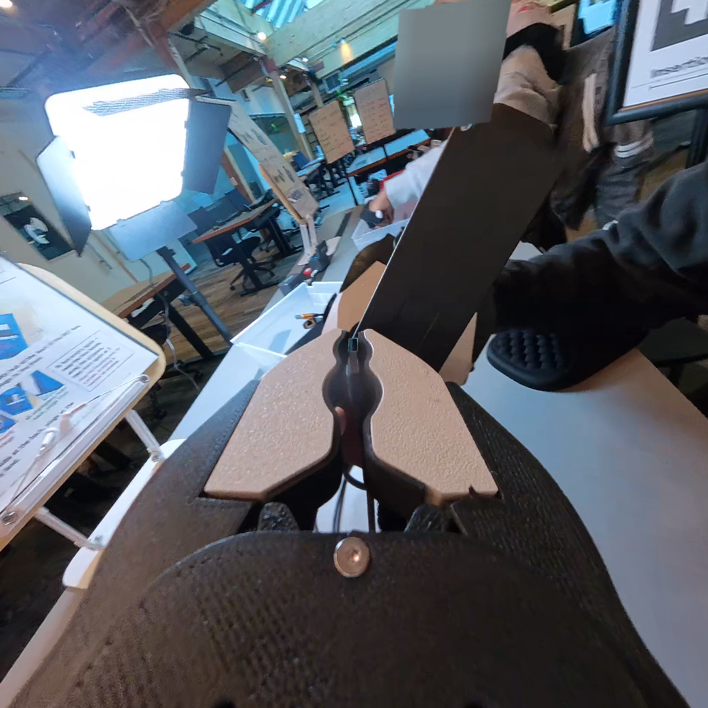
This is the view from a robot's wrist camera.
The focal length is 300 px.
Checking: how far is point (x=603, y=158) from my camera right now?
In this image, the depth of point (x=603, y=158) is roughly 81.4 cm.

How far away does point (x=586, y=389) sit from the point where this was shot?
The range from the camera to point (x=586, y=389) is 34.2 cm.

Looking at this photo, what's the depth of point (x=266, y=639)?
The estimated depth of point (x=266, y=639) from the camera is 4.1 cm.

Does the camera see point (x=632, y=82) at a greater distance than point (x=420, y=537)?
Yes.

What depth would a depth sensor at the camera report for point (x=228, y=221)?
From where the picture was taken, point (x=228, y=221) is about 338.6 cm away.

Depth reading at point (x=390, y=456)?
In camera coordinates, point (x=390, y=456) has a depth of 7.2 cm.

